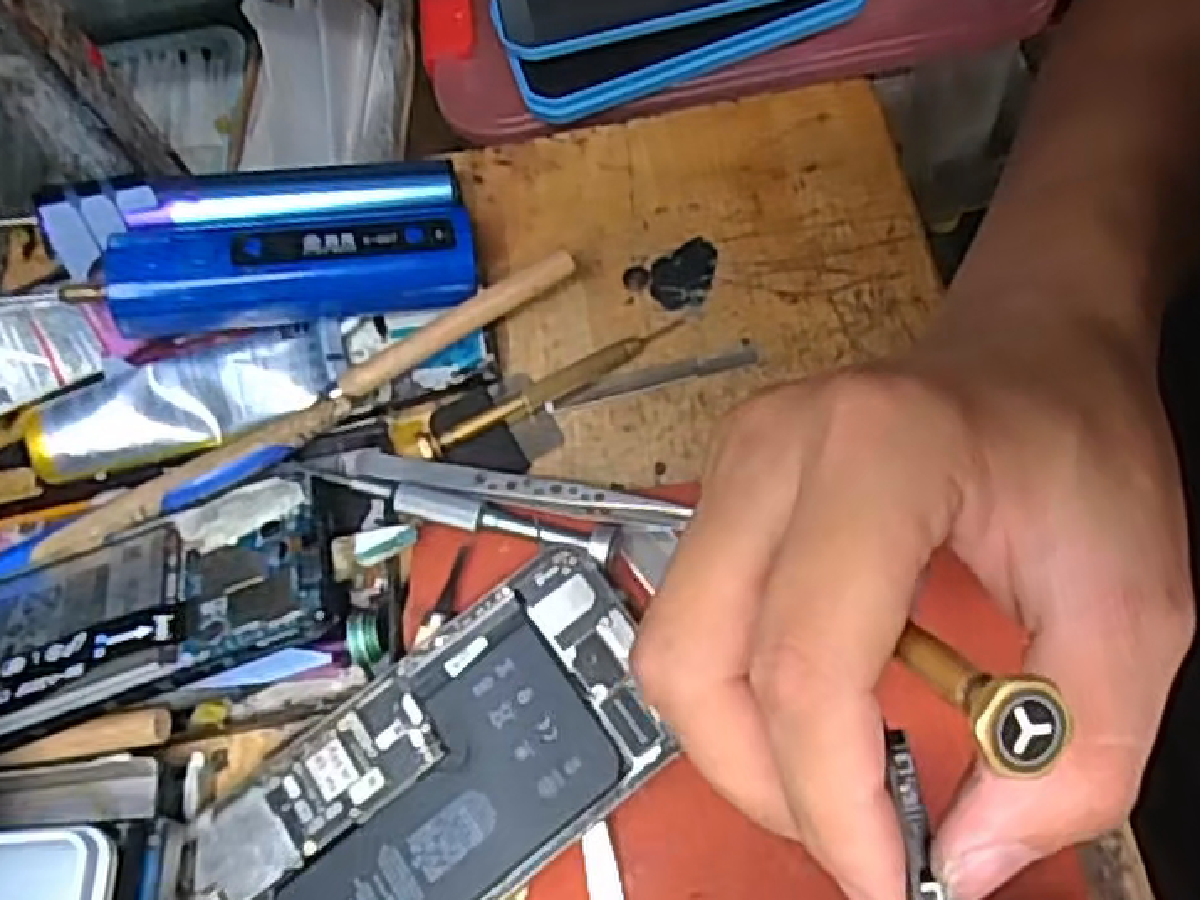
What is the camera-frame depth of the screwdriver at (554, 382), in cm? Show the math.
Edges: (393, 438), (679, 326)
Actual size parallel to the image plane: about 12.0 cm
Size in pixels = sqrt((679 - 393)^2 + (438 - 326)^2) = 307 px
Focal length: about 1070 px
Distance from the camera = focal length * actual size / size in pixels = 1070 * 12.0 / 307 = 41.8 cm
